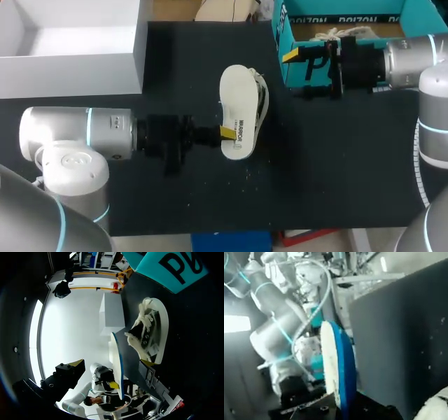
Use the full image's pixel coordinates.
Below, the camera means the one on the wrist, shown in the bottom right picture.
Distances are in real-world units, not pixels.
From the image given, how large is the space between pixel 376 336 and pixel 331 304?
0.879m

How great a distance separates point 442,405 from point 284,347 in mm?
394

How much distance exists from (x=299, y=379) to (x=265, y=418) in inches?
175.81

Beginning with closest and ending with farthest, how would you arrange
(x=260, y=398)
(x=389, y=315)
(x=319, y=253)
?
(x=389, y=315), (x=319, y=253), (x=260, y=398)

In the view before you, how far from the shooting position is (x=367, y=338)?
517mm

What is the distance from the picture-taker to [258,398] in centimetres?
397.2

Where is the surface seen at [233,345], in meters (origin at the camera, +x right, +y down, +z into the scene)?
(-2.493, 0.232, 3.360)

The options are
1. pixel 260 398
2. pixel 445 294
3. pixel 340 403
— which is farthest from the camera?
pixel 260 398

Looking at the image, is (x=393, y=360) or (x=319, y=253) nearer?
(x=393, y=360)

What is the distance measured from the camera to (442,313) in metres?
0.174

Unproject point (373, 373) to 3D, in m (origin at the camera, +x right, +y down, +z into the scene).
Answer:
(0.123, 0.123, 0.516)

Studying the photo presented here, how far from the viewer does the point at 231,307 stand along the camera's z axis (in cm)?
335.6

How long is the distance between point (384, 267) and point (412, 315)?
163.2 cm

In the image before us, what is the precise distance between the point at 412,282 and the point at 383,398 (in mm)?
361

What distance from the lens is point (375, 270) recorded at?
6.197ft

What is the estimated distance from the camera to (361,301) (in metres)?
0.501

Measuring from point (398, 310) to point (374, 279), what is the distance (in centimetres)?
114.0

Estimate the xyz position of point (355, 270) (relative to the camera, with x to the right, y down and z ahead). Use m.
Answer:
(0.319, -1.138, 2.611)

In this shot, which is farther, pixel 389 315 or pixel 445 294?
pixel 389 315

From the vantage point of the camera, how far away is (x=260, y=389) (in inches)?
169.02

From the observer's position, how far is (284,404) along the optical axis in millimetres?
302

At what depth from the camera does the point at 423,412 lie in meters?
0.168
